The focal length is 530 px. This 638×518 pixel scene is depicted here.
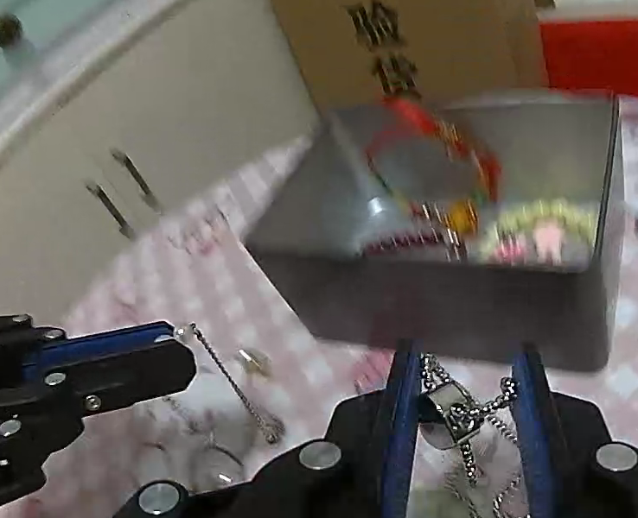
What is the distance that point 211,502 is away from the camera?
0.08m

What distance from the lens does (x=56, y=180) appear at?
721 mm

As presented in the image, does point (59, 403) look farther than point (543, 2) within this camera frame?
No

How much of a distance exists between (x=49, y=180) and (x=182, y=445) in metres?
0.60

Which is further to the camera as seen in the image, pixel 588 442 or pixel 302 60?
pixel 302 60

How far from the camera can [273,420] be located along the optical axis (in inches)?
9.48

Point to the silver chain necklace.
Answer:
(466, 422)

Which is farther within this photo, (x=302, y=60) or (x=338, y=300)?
(x=302, y=60)

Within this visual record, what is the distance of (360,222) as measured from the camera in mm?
290

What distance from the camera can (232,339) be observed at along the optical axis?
287 millimetres

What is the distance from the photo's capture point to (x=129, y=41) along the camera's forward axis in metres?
0.79

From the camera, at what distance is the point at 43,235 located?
711 millimetres

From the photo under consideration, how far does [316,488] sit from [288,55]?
111.1 cm

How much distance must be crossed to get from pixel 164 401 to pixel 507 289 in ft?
0.65

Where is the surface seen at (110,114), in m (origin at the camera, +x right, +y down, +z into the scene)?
(-0.341, -0.215, 0.782)

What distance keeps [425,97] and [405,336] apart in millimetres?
878

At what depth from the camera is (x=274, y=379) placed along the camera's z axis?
257mm

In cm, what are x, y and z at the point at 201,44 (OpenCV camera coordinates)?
(-22.9, -37.6, 90.3)
